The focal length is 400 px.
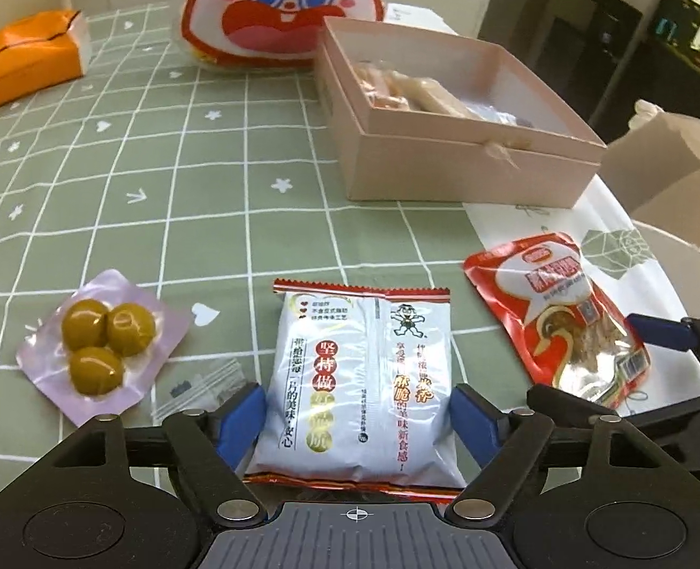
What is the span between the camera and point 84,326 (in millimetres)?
158

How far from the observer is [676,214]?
1.550ft

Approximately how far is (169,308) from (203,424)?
0.109 meters

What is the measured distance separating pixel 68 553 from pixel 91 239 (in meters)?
0.213

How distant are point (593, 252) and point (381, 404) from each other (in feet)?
0.759

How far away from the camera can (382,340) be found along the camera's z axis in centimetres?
15.8

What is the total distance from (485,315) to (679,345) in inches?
5.22

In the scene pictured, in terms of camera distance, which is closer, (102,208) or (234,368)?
(234,368)

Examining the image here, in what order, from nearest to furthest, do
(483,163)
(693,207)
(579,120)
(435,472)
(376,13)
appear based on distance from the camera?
1. (435,472)
2. (483,163)
3. (579,120)
4. (376,13)
5. (693,207)

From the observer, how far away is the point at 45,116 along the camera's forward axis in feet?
0.925

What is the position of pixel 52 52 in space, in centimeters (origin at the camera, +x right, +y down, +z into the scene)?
(-32.1, -25.3, 28.7)

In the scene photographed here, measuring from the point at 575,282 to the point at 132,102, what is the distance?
15.14 inches

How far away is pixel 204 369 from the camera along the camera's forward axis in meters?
0.173

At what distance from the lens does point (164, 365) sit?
170mm

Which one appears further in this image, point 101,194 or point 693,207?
point 693,207

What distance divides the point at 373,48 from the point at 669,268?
0.354 meters

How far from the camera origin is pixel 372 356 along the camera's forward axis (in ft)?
0.503

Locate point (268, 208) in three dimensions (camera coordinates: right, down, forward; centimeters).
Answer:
(-5.0, -4.7, 24.1)

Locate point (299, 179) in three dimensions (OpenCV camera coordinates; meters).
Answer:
(-0.034, -0.070, 0.262)

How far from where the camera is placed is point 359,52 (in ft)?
1.125

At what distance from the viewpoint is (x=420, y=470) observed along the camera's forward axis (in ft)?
0.425

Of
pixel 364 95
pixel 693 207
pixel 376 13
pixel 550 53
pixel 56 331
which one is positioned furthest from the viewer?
pixel 550 53

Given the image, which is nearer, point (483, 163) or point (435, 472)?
point (435, 472)
